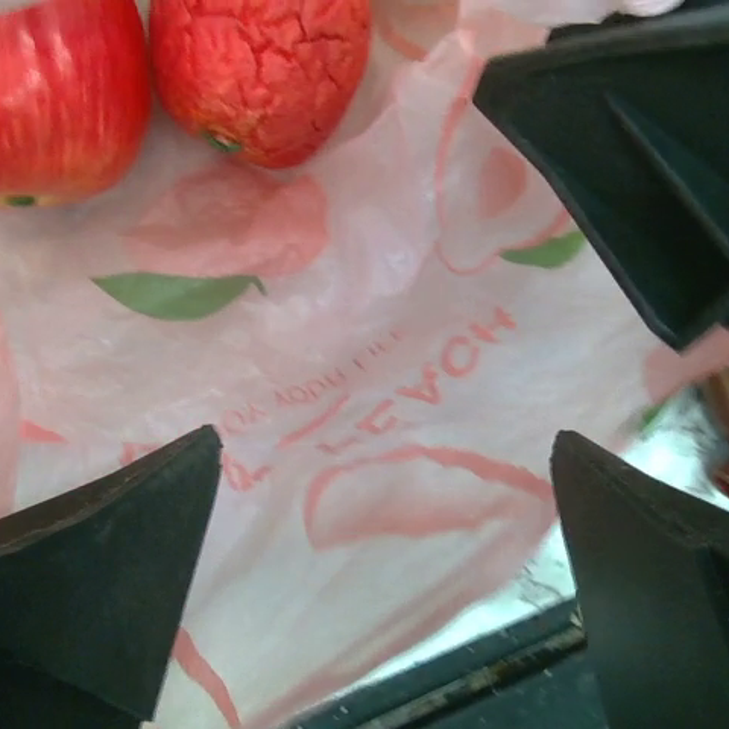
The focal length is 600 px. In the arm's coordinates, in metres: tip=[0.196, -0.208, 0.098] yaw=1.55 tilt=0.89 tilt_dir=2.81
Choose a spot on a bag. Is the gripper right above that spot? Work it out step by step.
Bag: at (391, 315)
Going straight down, the gripper lands at: (318, 412)
Gap right in the picture ≈ 0.029 m
Gap up in the picture ≈ 0.037 m
Picture right, in the arm's axes = (cos(yaw), sin(yaw)) = (cos(1.55), sin(1.55)) = (0.021, 1.000)
Picture up, in the arm's axes = (-sin(yaw), cos(yaw)) = (-1.000, 0.021)
Move = gap right × picture right + gap up × picture up = 0.029 × (0.021, 1.000) + 0.037 × (-1.000, 0.021) = (-0.036, 0.030) m
Goal = tip + move = (0.196, -0.208) + (-0.036, 0.030) = (0.160, -0.178) m
Distance to move = √((-0.036)² + 0.030²) = 0.047 m
Lined up (within 0.02 m)? 0.047 ≥ 0.02, so no
